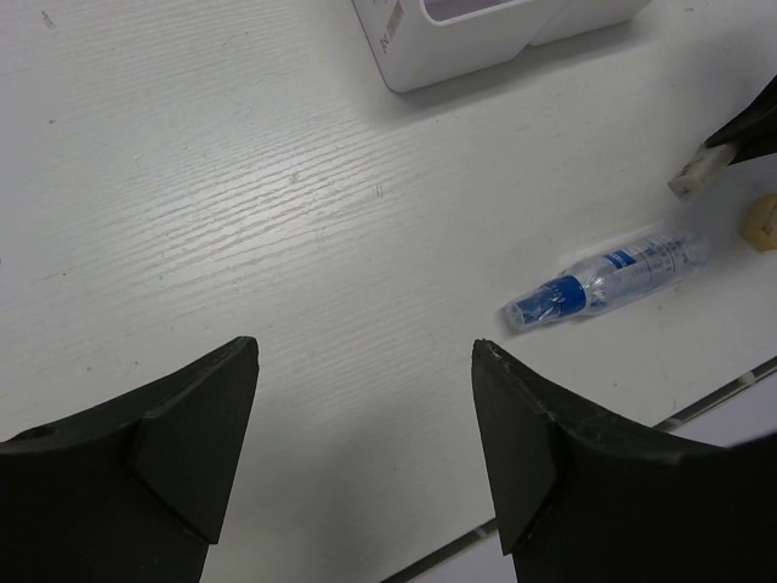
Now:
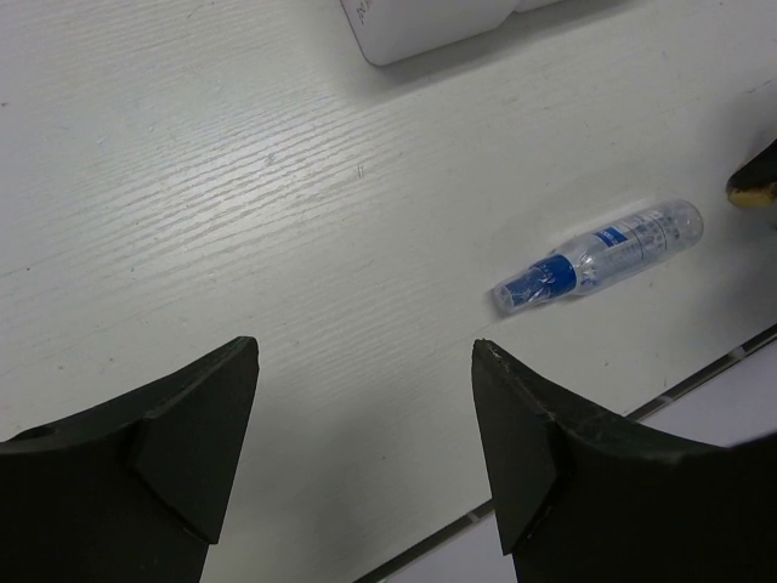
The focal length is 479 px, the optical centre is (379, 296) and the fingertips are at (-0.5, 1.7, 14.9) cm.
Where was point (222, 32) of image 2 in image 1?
[254, 59]
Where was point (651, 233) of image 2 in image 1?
[659, 257]
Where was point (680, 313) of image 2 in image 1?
[689, 337]
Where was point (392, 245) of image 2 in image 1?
[408, 262]
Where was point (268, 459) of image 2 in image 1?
[277, 469]
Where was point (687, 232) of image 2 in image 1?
[695, 257]
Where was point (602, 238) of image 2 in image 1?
[611, 261]
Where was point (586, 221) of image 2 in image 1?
[596, 244]
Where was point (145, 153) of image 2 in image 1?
[177, 169]
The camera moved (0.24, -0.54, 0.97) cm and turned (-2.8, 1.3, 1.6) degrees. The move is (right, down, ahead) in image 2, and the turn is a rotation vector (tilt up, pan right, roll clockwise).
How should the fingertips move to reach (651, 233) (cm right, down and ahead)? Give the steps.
In image 1: (659, 257)
Lens distortion: small
With the camera's turn undone = (659, 257) rotated by (2.8, -1.3, -1.6) degrees = (645, 226)
Disparity in y = 226 - 233 = -7 px, too small to triangulate
Depth ≈ 27.1 cm
Right of the camera ≈ 15.6 cm
Down from the camera ≈ -3.6 cm
Offset = (right, down, depth) - fingertips = (15.6, -3.6, 27.1) - (-0.5, 1.7, 14.9) = (16.1, -5.3, 12.2) cm
Between the fingers? no
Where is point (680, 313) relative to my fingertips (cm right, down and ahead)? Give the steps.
In image 1: (689, 337)
Lens distortion: small
With the camera's turn undone = (689, 337) rotated by (2.8, -1.3, -1.6) degrees = (674, 305)
Disparity in y = 305 - 313 = -8 px, too small to triangulate
Depth ≈ 31.1 cm
Right of the camera ≈ 19.8 cm
Down from the camera ≈ 1.2 cm
Offset = (right, down, depth) - fingertips = (19.8, 1.2, 31.1) - (-0.5, 1.7, 14.9) = (20.3, -0.5, 16.2) cm
Between the fingers? no
